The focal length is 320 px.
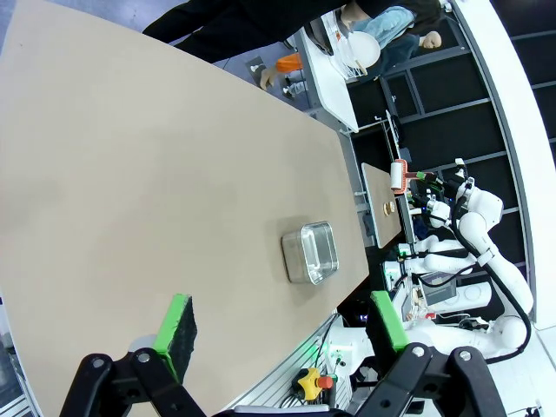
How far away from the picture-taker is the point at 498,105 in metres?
3.20

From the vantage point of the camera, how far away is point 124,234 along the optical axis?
346mm

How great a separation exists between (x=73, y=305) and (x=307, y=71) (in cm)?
123.8

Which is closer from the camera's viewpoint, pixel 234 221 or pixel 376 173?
pixel 234 221

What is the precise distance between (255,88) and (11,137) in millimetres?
564

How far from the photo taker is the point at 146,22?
61.05 inches

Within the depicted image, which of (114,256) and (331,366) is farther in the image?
(331,366)

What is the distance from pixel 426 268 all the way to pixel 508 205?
8.213 ft

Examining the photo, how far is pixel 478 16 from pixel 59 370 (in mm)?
4931

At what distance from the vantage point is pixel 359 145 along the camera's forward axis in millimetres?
4616

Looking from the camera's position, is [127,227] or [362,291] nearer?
[127,227]

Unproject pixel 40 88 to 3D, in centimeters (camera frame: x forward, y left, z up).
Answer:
(26.5, 26.9, 14.2)

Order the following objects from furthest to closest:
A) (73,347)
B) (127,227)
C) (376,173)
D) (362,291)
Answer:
(376,173) → (362,291) → (127,227) → (73,347)

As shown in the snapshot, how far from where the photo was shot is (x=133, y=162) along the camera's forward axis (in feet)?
1.23

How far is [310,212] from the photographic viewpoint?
2.689 ft

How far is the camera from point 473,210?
0.92 meters

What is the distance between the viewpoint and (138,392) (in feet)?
0.30

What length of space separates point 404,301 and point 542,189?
2577 mm

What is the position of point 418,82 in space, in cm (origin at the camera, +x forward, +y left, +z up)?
(395.3, -201.5, 186.9)

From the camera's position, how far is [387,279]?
6.797 ft

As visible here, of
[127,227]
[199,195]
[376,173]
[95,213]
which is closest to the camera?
[95,213]

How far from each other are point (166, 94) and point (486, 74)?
4.32m

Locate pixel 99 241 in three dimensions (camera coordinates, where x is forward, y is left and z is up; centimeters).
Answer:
(31.3, 19.8, -3.2)
